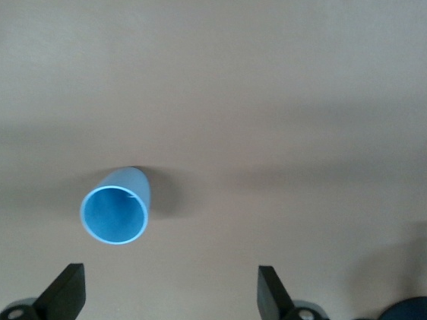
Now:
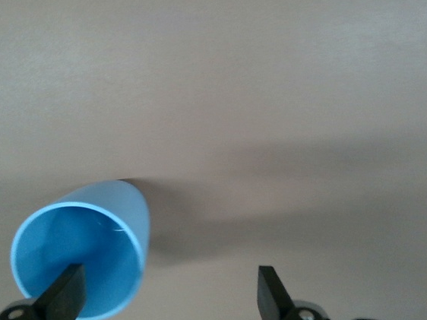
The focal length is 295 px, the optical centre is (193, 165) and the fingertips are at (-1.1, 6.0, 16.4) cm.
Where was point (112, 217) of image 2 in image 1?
[132, 193]
